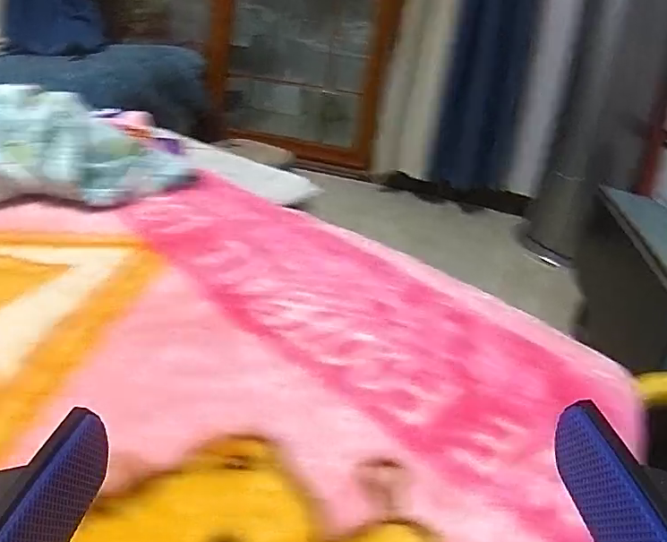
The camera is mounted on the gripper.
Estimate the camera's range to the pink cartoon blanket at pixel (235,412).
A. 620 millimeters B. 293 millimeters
B
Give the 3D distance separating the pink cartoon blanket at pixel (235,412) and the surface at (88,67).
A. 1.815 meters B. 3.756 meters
A
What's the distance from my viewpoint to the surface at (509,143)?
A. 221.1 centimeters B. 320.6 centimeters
A
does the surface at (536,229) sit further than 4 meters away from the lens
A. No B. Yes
A
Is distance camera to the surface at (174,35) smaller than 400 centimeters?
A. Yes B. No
A
